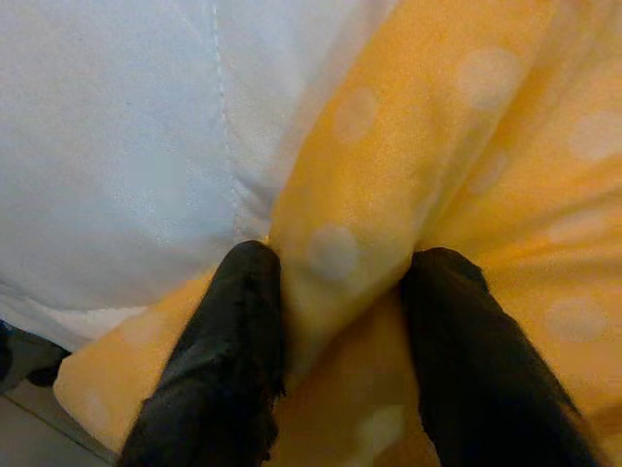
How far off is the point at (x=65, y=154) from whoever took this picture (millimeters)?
Depth: 103 mm.
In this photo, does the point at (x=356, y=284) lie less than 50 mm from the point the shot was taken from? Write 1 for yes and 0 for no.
0
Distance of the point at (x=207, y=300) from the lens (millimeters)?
Approximately 71 mm.
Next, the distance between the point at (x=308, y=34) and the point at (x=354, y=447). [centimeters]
It comes to 9.1 cm.
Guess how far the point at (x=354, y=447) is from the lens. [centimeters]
Somewhere near 8.7 cm.
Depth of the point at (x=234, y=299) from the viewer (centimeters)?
I'd estimate 6.9 cm.
